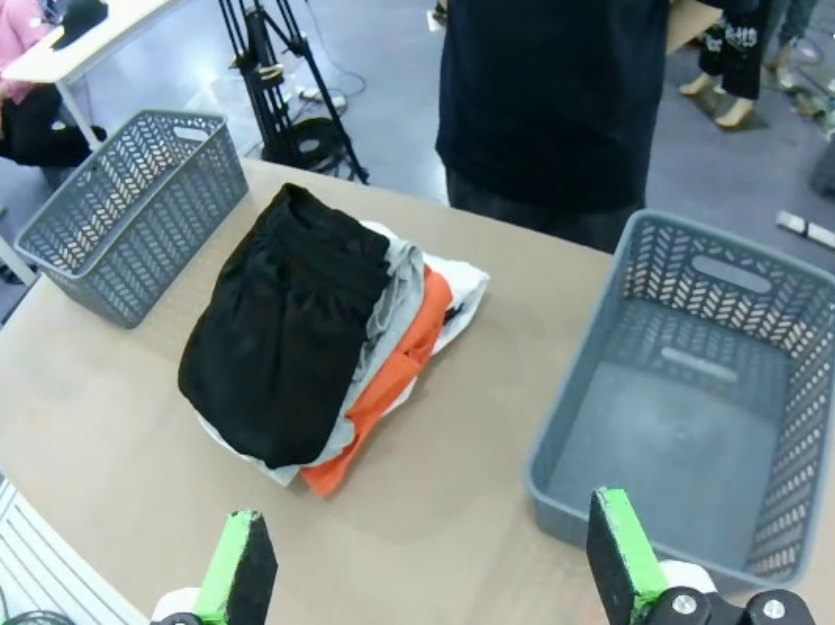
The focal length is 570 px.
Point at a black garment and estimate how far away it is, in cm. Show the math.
Position in the image: (272, 350)
Endpoints: (231, 445), (341, 214)
Apparent span = sqrt((341 - 231)**2 + (445 - 214)**2) = 256 px
True span ~ 22.2 cm
Depth = focal length * true span / apparent span = 570 * 22.2 / 256 = 49.4 cm
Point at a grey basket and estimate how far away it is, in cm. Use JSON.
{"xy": [158, 222], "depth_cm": 63.6}
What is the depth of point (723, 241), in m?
0.490
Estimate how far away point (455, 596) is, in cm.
47.6
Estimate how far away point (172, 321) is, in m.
0.666
